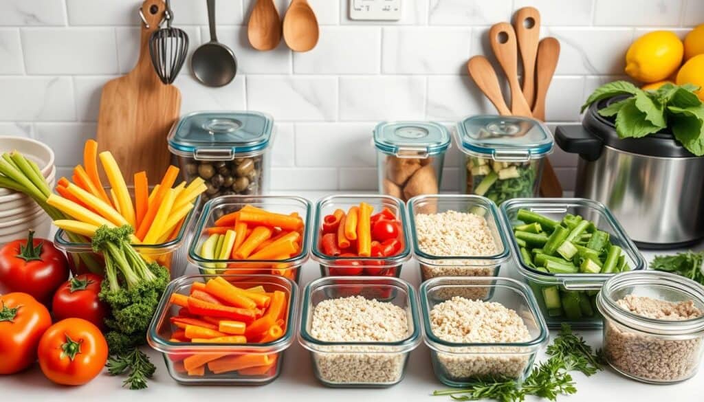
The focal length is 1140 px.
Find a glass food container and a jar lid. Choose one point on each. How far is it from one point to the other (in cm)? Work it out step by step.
Glass food container: at (223, 350), depth ~ 133.0 cm
Jar lid: at (220, 134), depth ~ 164.6 cm
Offset in the image plane ~ 27.4 cm
Depth offset = 164.6 - 133.0 = 31.6 cm
Straight-line distance = sqrt(offset in the image plane**2 + depth offset**2) = sqrt(27.4**2 + 31.6**2) = 41.8 cm
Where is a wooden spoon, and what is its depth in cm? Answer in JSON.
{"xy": [528, 47], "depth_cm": 168.2}
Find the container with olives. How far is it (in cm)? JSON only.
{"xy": [225, 150], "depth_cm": 161.7}
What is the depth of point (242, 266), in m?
1.454
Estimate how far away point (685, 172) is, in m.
1.550
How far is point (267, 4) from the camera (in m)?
1.653
